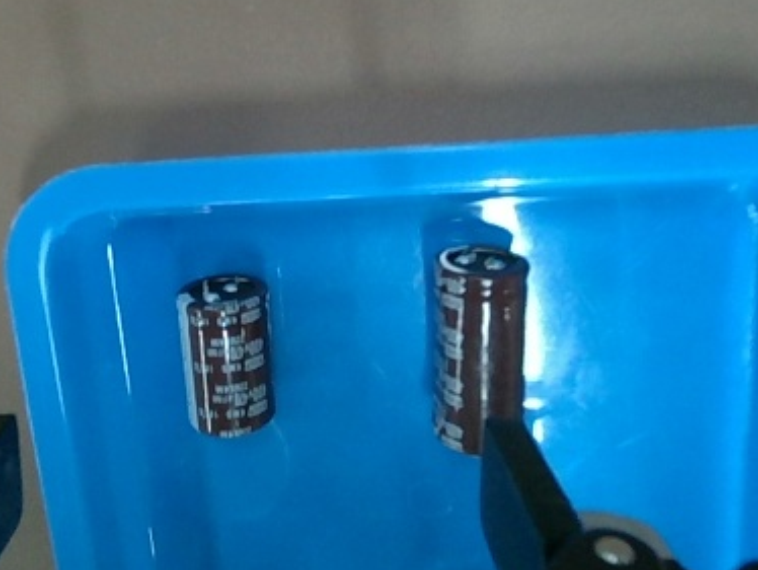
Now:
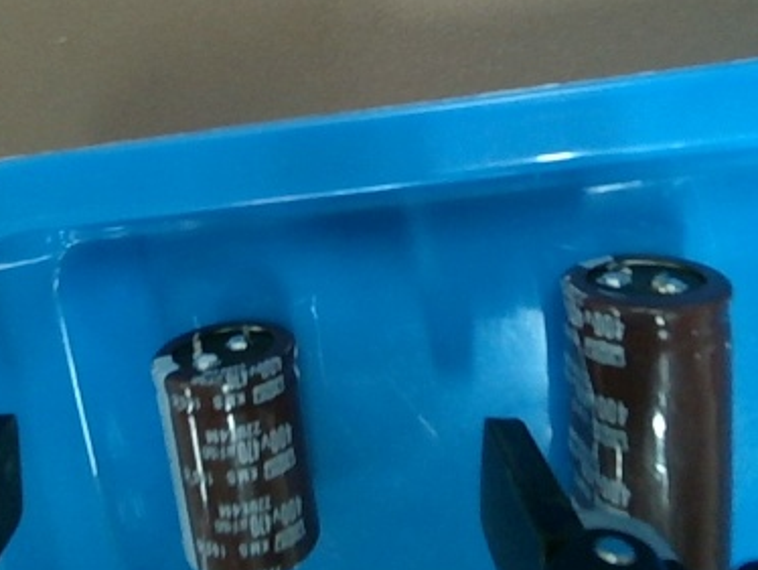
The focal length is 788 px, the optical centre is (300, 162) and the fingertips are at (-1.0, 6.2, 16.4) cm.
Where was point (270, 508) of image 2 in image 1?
[247, 389]
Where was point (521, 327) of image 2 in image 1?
[411, 287]
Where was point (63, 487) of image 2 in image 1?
[108, 375]
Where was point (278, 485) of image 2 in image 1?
[253, 376]
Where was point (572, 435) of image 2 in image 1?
[436, 354]
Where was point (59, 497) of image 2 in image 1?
[105, 382]
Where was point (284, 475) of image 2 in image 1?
[257, 370]
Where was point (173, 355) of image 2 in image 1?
[190, 292]
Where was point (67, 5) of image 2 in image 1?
[129, 63]
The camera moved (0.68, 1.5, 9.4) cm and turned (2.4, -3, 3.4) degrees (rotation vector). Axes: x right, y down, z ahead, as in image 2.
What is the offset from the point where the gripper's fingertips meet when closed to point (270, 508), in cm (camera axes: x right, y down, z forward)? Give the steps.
Match in image 1: (247, 389)
Lens distortion: small
With the camera's turn undone = (247, 389) rotated by (-2.4, 3, -3.4) degrees = (303, 426)
Shift in y = 426 - 508 = -82 px
Pixels from centre = 426 - 162 = 264 px
Depth = (focal length × move down - pixels from centre × move ahead) / shift = (788 × 1.5 - 264 × 9.4) / (-82) = (1182 - 2481.6) / (-82) = -1299.6 / (-82) = 15.8 cm
Right of the camera = (x - centre x) × depth / focal length = (270 - 300) × 15.8 / 788 = -0.6 cm
Down from the camera = (y - centre y) × depth / focal length = (508 - 162) × 15.8 / 788 = 6.9 cm
From the fingertips = (right, down, depth) - fingertips = (-0.6, 6.9, 15.8) - (-1.0, 6.2, 16.4) = (0.4, 0.7, -0.6) cm
Is that point where the fingertips would close? yes
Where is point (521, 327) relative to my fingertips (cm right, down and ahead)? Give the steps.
Match in image 1: (411, 287)
Lens distortion: small
With the camera's turn undone = (411, 287) rotated by (-2.4, 3, -3.4) degrees = (463, 314)
Shift in x = 463 - 521 = -58 px
Pixels from centre = 463 - 300 = 163 px
Depth = (focal length × move right - pixels from centre × move ahead) / shift = (788 × 0.68 - 163 × 9.4) / (-58) = (535.84 - 1532.2) / (-58) = -996.36 / (-58) = 17.2 cm
Right of the camera = (x - centre x) × depth / focal length = (521 - 300) × 17.2 / 788 = 4.8 cm
Down from the camera = (y - centre y) × depth / focal length = (327 - 162) × 17.2 / 788 = 3.6 cm
From the fingertips = (right, down, depth) - fingertips = (4.8, 3.6, 17.2) - (-1.0, 6.2, 16.4) = (5.8, -2.6, 0.8) cm
Is that point where the fingertips would close? no
